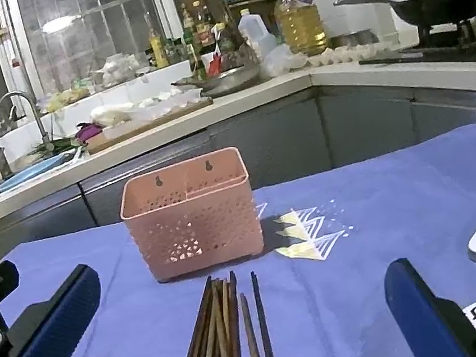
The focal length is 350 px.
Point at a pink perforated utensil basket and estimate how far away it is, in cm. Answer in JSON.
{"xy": [190, 215], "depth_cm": 40.6}
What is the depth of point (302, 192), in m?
0.57
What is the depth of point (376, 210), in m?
0.45
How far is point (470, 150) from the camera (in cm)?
49.3
